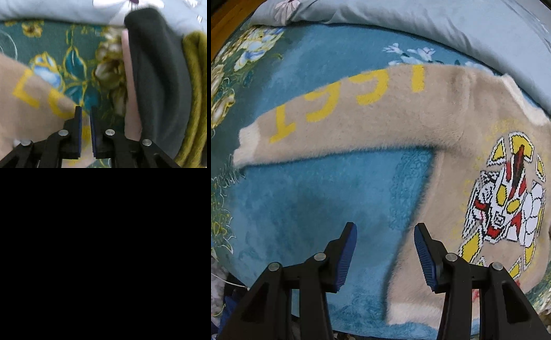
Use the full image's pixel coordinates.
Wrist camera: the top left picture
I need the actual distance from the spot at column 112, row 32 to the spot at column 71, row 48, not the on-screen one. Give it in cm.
Approx. 9.0 centimetres.
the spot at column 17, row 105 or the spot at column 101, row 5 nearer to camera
The spot at column 17, row 105.
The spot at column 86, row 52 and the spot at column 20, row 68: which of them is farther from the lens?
The spot at column 86, row 52.
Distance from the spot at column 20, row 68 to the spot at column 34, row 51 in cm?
Approx. 4.5 centimetres.
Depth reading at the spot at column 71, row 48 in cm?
Approx. 20.2 centimetres.
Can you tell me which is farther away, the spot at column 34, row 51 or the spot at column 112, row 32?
The spot at column 112, row 32.
